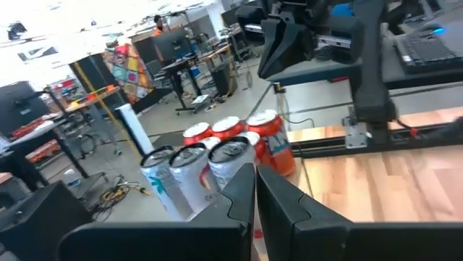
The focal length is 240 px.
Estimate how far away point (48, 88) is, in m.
2.606
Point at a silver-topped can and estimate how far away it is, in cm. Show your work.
Location: (232, 153)
Edge pixels: (212, 173), (249, 141)
Size in the image = √((249 − 212)² + (173 − 141)²) = 49 px
True size ≈ 5.9 cm
Distance from the camera = focal length × true size / size in the image = 240 × 5.9 / 49 = 28.9 cm
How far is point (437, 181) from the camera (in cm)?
48.5
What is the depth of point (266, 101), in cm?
360.3
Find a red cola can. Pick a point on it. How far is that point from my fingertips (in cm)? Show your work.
Where the fingertips would meet: pixel (255, 173), depth ≈ 11.0 cm
Red cola can: pixel (197, 133), depth ≈ 45.6 cm
Ahead = object depth − fingertip depth = 45.6 − 11.0 = 34.6 cm
Right of the fingertips ≈ -8.1 cm
Down from the fingertips ≈ -1.8 cm
Straight-line distance = √(ahead² + right² + down²) = √(34.6² + (-8.1)² + (-1.8)²) = 35.6 cm
